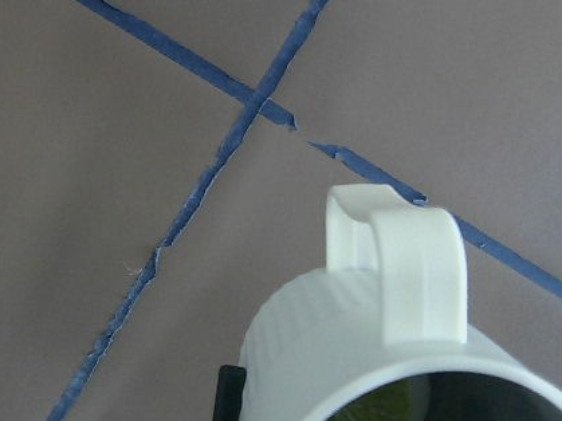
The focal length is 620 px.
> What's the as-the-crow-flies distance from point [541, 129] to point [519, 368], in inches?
It's about 10.9 inches.
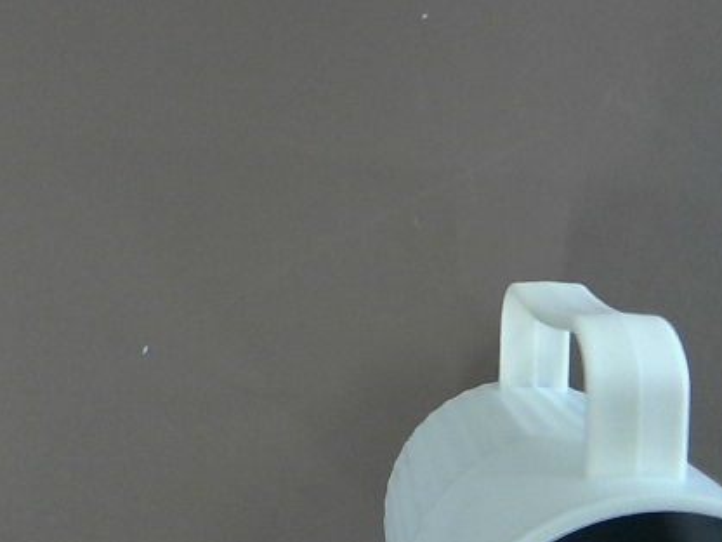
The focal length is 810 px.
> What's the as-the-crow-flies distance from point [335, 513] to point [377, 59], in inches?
It's about 5.5 inches.
